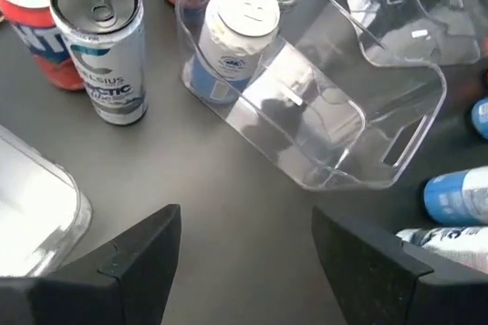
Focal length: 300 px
[request] How far must you still advance to be level with the red can at (25, 13)?
[reply] 0.141 m.
[request] How far away does the blue-and-silver can at (241, 22) sit from the point where this was shot?
[reply] 0.242 m.
[request] What lateral correction lines the TCP up with the red can at (25, 13)?
[reply] 0.155 m left.
